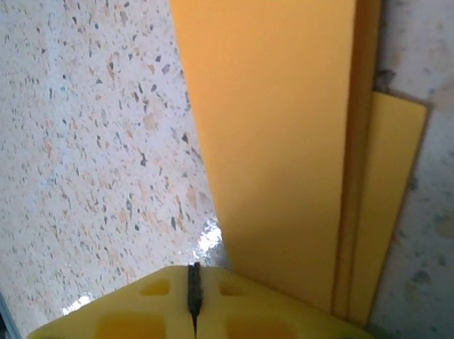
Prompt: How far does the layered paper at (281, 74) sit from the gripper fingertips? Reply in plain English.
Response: The gap is 5.1 cm.

